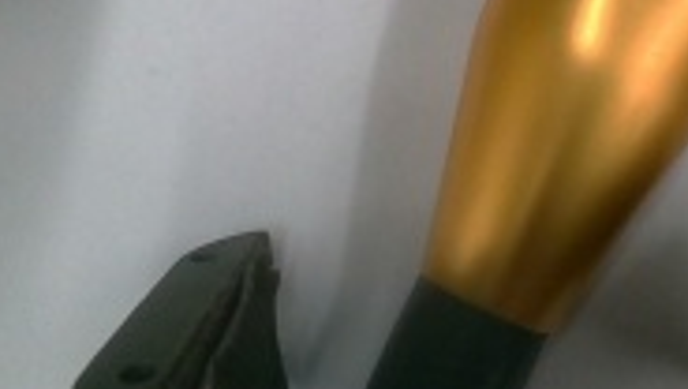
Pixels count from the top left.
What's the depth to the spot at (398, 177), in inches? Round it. 4 inches
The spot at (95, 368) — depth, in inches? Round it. 3 inches
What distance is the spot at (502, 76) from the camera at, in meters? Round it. 0.08 meters
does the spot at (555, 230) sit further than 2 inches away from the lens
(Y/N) Y
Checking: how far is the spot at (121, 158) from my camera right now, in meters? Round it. 0.11 meters
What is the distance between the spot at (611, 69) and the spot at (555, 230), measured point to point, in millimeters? 17 millimeters
